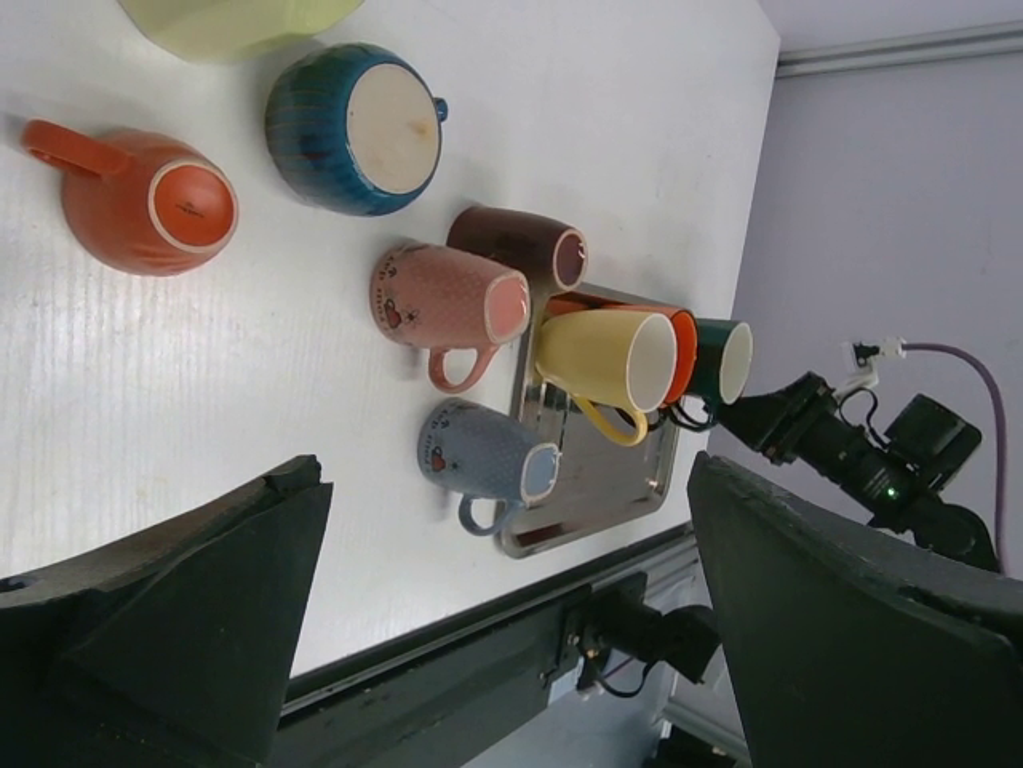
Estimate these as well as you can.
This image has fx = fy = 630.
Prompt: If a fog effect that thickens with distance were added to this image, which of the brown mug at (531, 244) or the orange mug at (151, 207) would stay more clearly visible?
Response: The orange mug.

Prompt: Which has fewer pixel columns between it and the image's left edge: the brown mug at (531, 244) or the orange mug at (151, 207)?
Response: The orange mug.

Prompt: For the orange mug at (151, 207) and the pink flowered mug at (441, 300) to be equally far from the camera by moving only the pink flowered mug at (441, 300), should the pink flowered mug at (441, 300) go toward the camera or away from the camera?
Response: Toward the camera.

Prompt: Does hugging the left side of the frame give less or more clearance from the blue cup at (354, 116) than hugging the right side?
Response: Less.

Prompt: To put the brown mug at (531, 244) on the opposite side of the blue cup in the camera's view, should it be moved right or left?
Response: Left.

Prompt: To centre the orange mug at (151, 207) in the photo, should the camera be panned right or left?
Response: Left.

